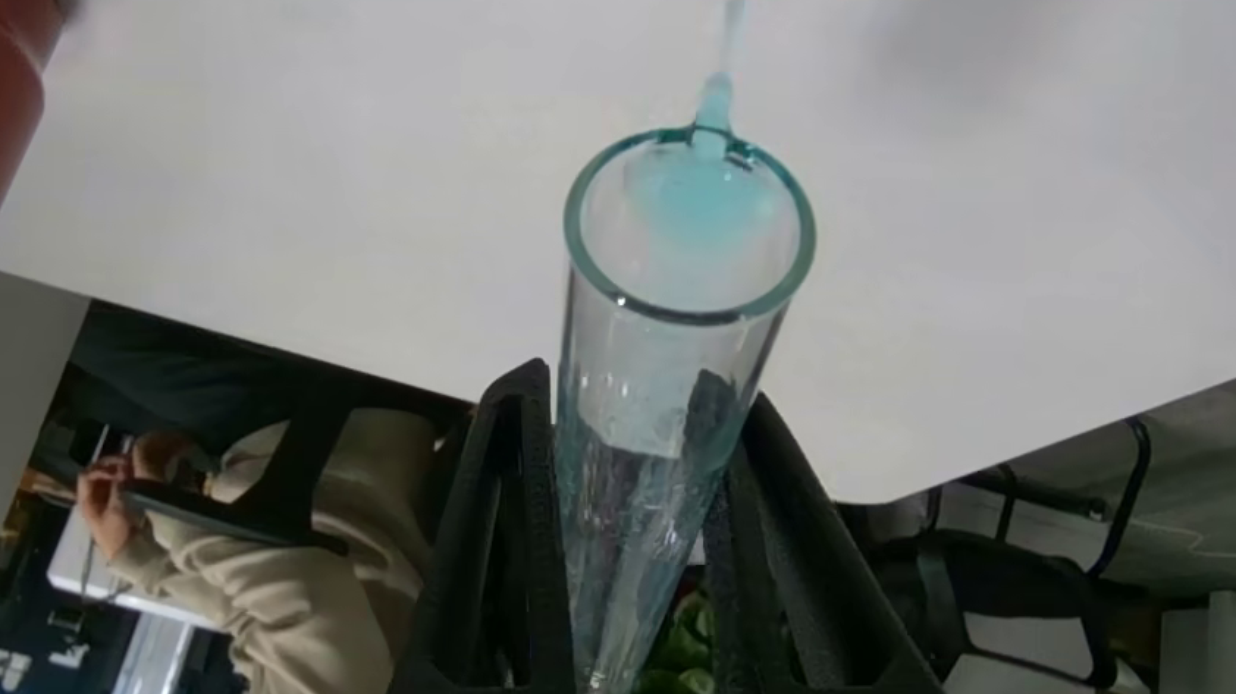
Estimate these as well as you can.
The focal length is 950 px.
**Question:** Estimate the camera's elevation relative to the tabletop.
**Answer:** 0.151 meters

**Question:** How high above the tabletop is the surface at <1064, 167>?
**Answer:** 0.000 meters

